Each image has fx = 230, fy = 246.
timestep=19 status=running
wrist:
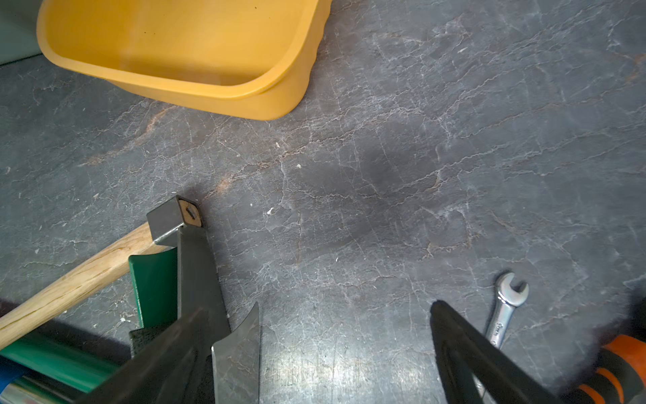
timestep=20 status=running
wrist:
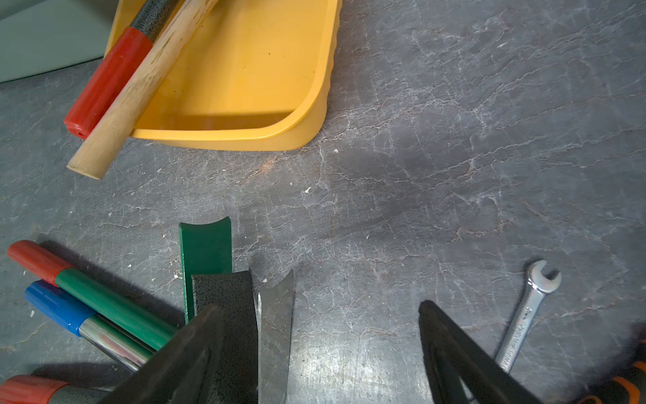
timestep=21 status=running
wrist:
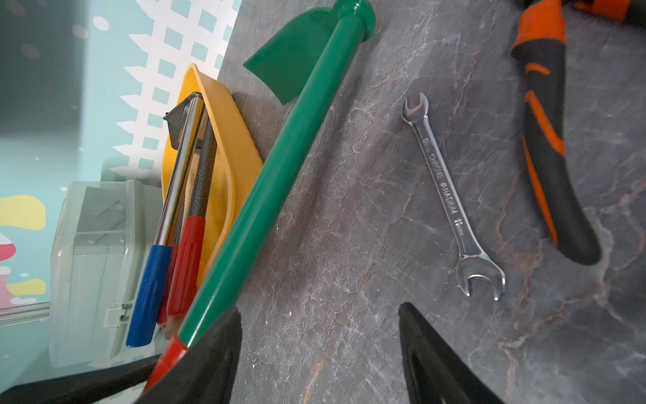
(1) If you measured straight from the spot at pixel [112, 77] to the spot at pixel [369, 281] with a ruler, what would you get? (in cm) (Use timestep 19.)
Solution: 24.9
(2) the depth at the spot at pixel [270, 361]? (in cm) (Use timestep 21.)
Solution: 27.6
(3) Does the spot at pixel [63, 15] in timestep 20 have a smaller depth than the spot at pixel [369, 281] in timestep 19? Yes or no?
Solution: No.
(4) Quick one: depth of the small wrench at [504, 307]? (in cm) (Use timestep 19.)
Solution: 16.7
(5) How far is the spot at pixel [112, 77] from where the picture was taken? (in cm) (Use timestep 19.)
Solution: 17.0
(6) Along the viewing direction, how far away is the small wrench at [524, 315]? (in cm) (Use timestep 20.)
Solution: 16.9
